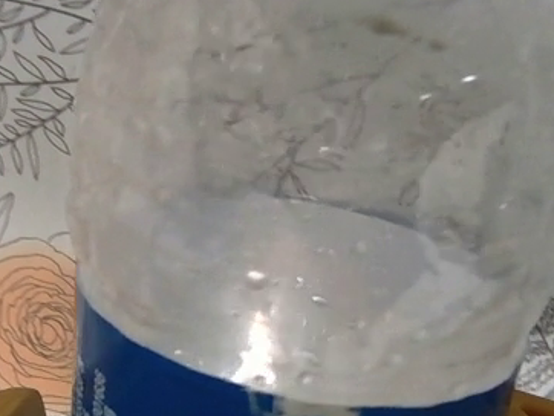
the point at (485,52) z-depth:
8.9 cm
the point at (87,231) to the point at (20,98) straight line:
2.8 cm
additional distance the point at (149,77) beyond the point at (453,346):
3.7 cm
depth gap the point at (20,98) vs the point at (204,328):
5.6 cm
